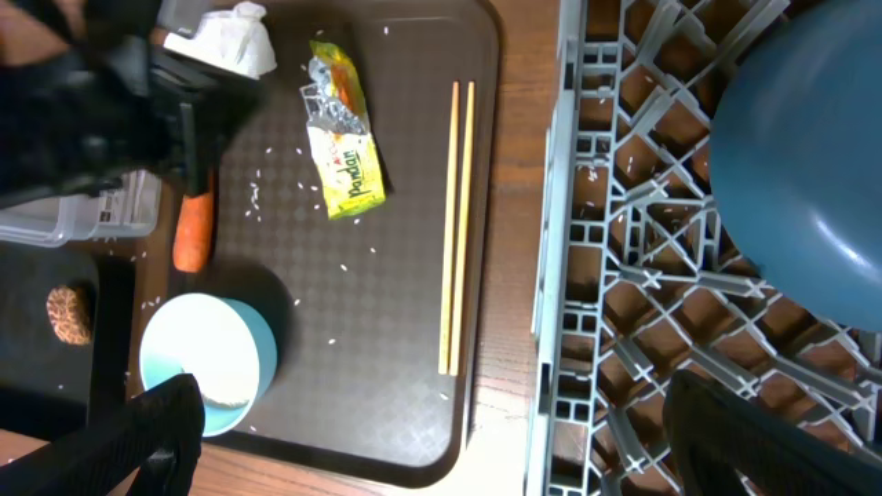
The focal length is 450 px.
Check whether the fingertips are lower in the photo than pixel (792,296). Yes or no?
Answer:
yes
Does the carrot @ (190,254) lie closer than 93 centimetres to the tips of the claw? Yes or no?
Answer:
yes
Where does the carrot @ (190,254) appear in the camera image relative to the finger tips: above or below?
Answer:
above
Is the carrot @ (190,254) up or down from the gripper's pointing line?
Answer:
down
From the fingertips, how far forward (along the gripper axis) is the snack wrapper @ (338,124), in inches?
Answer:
roughly 12.5 inches
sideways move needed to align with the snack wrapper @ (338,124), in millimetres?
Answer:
left by 86 millimetres
